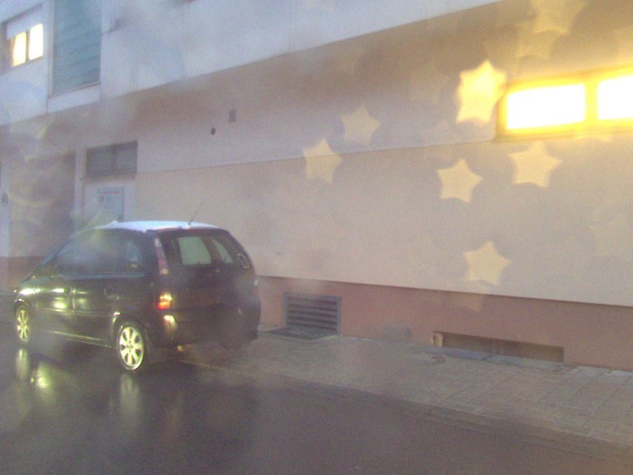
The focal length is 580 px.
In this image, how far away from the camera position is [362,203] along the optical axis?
327 inches

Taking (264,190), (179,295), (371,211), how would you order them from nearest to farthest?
(179,295), (371,211), (264,190)

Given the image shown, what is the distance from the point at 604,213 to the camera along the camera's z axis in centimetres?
640

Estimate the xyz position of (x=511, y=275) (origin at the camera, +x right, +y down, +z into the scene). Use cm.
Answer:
(232, 44, 700)

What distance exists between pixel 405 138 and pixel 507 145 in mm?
1428

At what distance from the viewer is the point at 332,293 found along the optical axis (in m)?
8.65

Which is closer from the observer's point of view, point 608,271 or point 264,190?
point 608,271

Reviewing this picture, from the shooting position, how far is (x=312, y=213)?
8874 millimetres

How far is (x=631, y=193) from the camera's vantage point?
6232 mm

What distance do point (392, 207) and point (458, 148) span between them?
120 cm

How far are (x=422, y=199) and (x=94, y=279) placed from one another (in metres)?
4.29

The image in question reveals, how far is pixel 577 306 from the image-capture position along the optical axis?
658cm

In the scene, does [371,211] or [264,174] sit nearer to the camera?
[371,211]

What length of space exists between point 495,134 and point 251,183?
13.6ft

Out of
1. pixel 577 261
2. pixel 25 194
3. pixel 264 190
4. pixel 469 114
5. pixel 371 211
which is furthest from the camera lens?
pixel 25 194

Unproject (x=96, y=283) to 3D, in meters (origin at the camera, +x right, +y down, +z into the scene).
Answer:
(-2.55, 0.52, 6.61)

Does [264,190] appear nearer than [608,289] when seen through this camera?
No

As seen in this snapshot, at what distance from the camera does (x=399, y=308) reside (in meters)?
7.96

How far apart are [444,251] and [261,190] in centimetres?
339

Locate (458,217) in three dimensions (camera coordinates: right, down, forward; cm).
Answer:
(179, -25, 742)

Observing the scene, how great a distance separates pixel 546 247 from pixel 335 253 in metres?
2.98

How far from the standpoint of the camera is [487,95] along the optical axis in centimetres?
721

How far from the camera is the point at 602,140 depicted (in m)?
6.39
